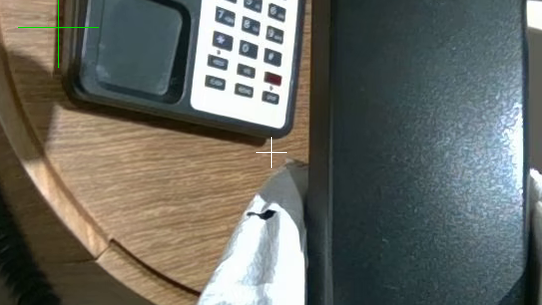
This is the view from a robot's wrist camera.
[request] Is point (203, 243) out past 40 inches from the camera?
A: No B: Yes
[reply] A
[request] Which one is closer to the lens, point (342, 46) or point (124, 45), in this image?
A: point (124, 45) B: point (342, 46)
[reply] B
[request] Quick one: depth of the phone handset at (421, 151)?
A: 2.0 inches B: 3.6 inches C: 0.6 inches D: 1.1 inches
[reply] B
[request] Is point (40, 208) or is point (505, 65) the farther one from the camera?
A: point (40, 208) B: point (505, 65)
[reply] A
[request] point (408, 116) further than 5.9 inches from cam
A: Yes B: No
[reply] B
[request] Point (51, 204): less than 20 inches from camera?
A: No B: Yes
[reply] B
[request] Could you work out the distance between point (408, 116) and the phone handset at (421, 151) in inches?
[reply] 0.2 inches
